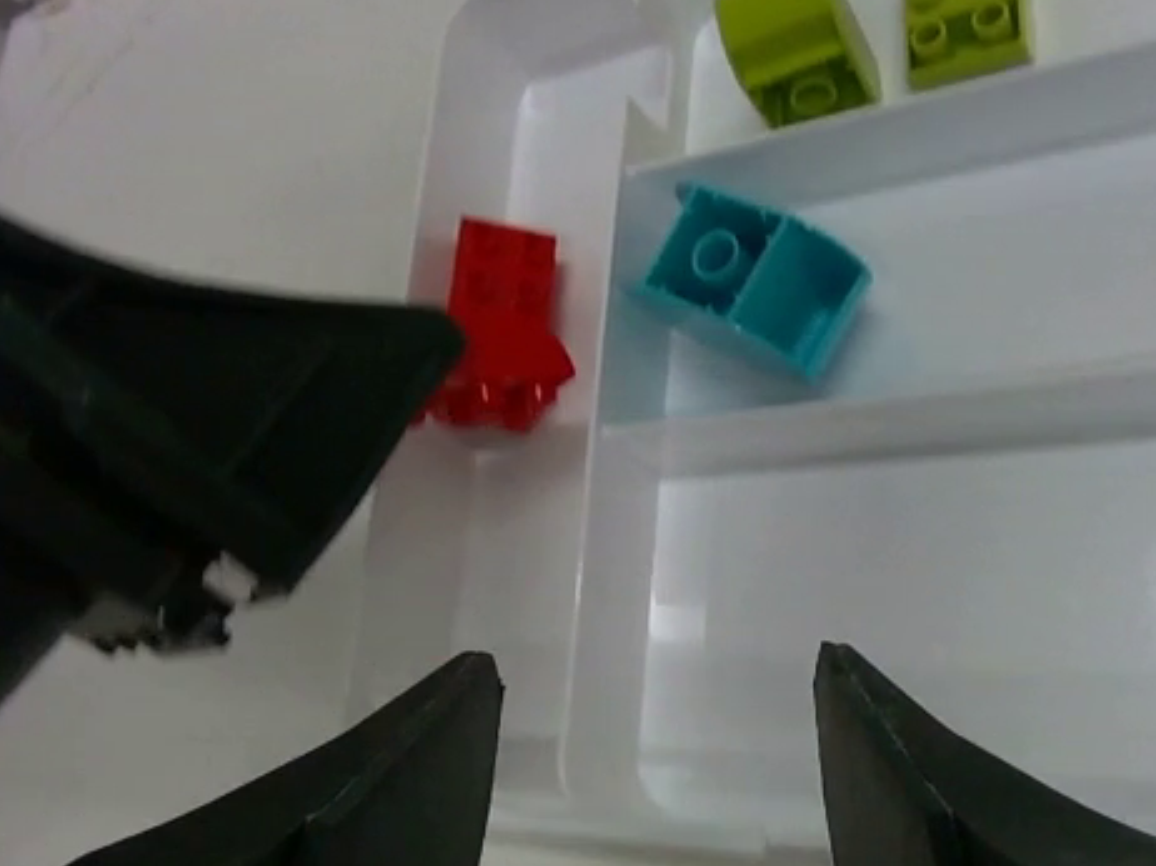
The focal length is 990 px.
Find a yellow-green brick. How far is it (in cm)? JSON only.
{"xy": [799, 53], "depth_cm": 26.4}
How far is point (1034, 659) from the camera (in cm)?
23.2
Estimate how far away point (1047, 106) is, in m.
0.243
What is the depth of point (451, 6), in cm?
40.4
